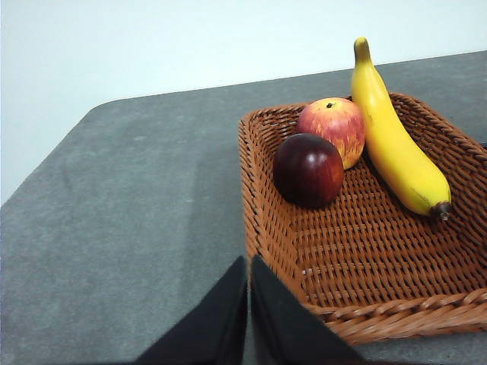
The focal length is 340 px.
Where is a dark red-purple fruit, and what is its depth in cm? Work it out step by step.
Pixel: (308, 165)
Opposite edges: (308, 133), (308, 207)
Size in the image = 207 - 133 = 74 px
Real size ≈ 6.8 cm
Distance = focal length * real size / size in the image = 340 * 6.8 / 74 = 31.2 cm
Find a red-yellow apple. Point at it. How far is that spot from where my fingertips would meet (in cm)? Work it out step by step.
Where the fingertips would meet: pixel (252, 265), depth ≈ 12.3 cm
Red-yellow apple: pixel (332, 118), depth ≈ 33.2 cm
Forward = object depth - fingertip depth = 33.2 - 12.3 = 20.9 cm
Right of the fingertips ≈ 7.8 cm
Down from the fingertips ≈ -9.2 cm
Total distance = sqrt(forward^2 + right^2 + down^2) = sqrt(20.9^2 + 7.8^2 + (-9.2)^2) = 24.1 cm
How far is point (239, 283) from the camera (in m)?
0.10
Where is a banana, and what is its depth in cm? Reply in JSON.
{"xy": [412, 175], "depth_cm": 28.7}
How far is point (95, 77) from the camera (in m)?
0.67
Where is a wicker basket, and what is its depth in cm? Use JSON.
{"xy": [383, 271], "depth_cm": 25.3}
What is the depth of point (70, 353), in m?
0.23
